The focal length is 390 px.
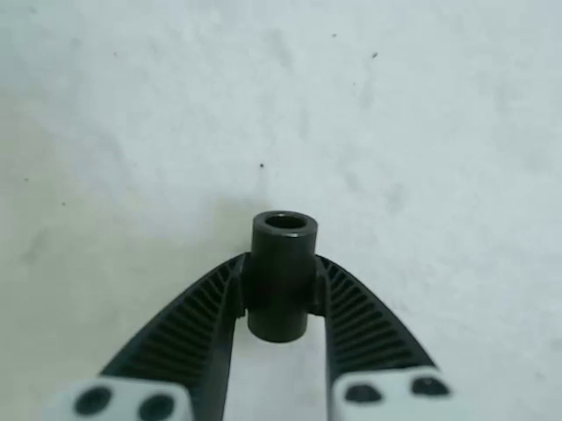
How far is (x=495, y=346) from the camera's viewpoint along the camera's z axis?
0.143 metres

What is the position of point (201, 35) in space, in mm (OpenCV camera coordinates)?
(-29, -56, 127)

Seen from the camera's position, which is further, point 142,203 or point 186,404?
point 142,203

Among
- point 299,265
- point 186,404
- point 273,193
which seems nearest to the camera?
point 186,404

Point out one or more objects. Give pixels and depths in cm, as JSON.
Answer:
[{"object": "black sleeve", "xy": [282, 276], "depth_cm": 11.3}]

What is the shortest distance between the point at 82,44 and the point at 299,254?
0.096 meters

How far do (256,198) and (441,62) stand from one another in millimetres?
75

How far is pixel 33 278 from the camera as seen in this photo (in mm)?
135

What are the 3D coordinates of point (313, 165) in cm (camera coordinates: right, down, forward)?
(0.7, -1.5, 13.3)

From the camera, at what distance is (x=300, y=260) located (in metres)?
0.113

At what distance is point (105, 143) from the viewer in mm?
130

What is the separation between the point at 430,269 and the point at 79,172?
0.123 meters

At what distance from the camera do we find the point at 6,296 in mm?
135

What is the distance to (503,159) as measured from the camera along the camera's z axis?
0.441 ft

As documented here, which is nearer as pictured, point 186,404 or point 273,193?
point 186,404

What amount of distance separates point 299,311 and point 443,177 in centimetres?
6.6

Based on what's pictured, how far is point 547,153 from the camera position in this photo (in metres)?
0.134

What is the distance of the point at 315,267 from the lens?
121 millimetres
